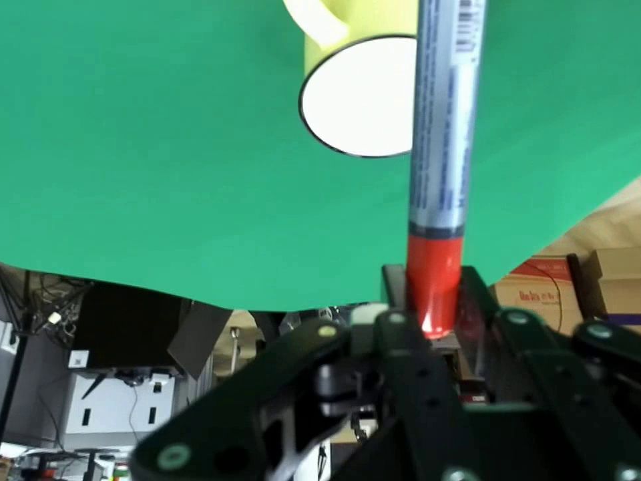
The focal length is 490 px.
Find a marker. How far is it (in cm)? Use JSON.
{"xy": [434, 191], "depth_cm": 13.9}
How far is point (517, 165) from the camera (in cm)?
46.2
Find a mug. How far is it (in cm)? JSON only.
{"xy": [356, 92], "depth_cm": 26.1}
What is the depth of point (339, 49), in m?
0.232
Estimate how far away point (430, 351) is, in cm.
10.6
